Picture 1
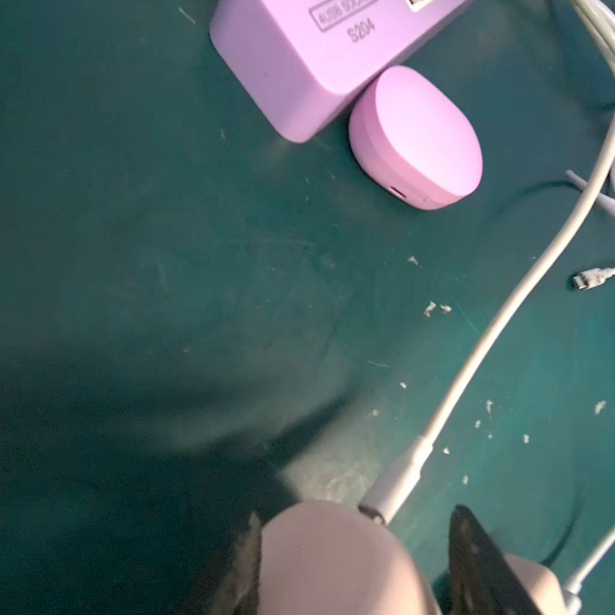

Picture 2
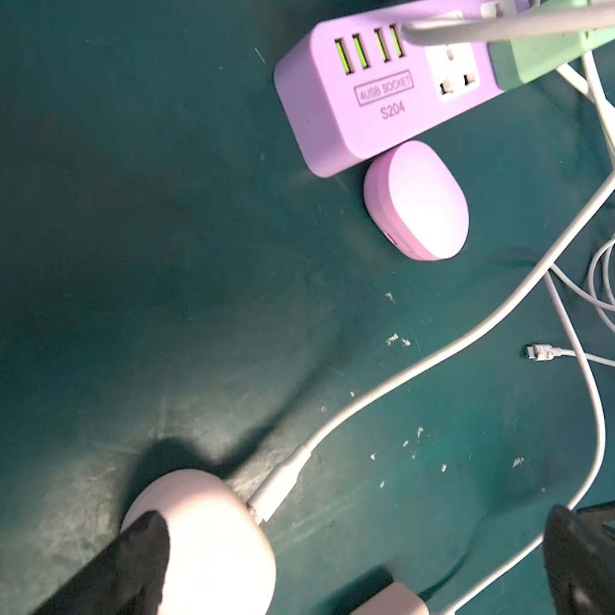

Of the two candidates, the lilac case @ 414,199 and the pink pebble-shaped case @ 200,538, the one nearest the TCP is the pink pebble-shaped case.
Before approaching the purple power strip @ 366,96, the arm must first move 0 cm to the right and 8 cm up.
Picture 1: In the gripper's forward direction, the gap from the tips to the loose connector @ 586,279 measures 16 cm.
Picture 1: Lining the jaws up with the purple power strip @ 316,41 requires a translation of 1 cm to the left and 10 cm up.
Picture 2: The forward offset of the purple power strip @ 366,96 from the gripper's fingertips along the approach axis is 11 cm.
